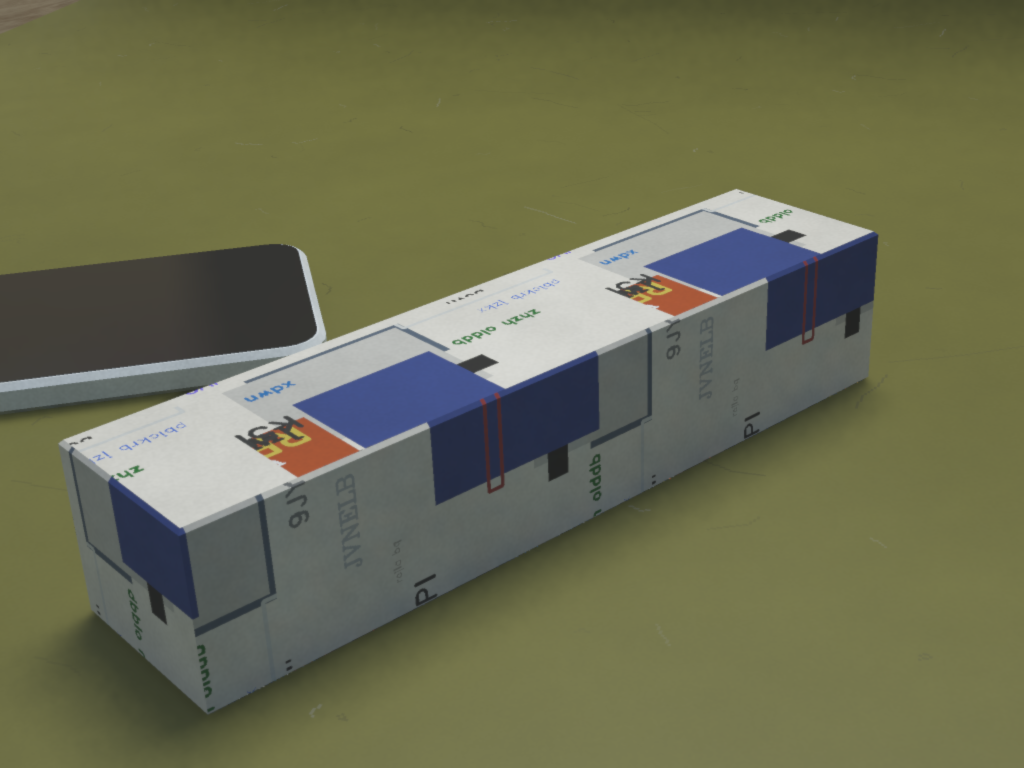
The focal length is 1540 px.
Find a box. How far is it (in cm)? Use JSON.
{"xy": [456, 436], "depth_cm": 27.8}
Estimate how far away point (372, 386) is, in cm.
28.7
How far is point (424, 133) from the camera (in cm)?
54.5
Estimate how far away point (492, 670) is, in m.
0.27
